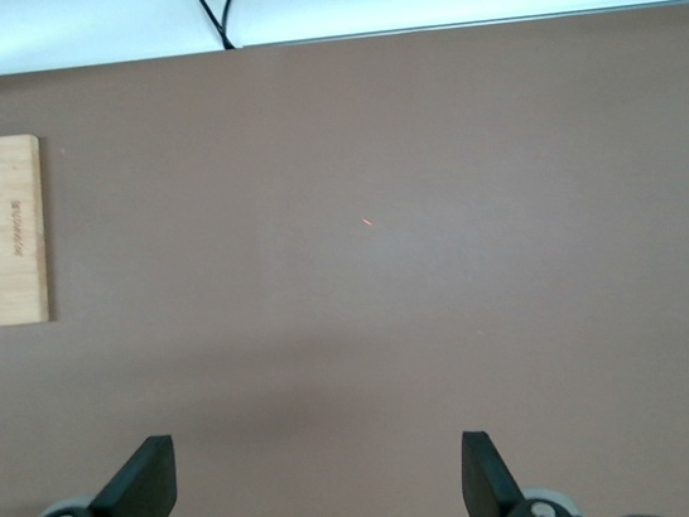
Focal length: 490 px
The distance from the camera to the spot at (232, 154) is 0.624 metres.
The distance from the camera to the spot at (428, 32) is 0.622 metres.
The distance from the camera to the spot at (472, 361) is 0.596 metres.
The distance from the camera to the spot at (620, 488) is 0.578 metres.
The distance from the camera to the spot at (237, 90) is 0.629 metres.
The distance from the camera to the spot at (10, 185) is 0.618 metres.
